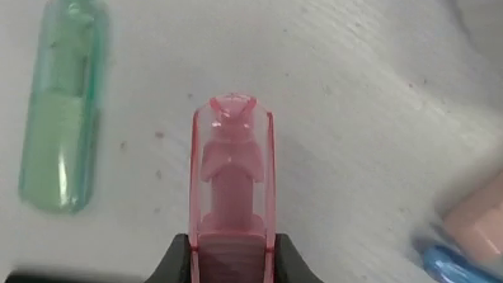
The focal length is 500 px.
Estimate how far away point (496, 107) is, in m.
0.184
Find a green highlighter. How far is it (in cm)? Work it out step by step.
Position in the image: (62, 111)
Opposite edges: (31, 95), (96, 102)
Size in the image = √((96 − 31)² + (102 − 95)²) = 65 px
Actual size ≈ 2.5 cm
Distance = focal length × actual size / size in the image = 500 × 2.5 / 65 = 19.2 cm
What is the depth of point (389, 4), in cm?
17.9
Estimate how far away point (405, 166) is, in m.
0.192
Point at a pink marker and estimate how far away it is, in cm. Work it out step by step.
Position in the image: (233, 194)
Opposite edges: (189, 224), (274, 224)
Size in the image = 274 − 189 = 85 px
Actual size ≈ 2.3 cm
Distance = focal length × actual size / size in the image = 500 × 2.3 / 85 = 13.5 cm
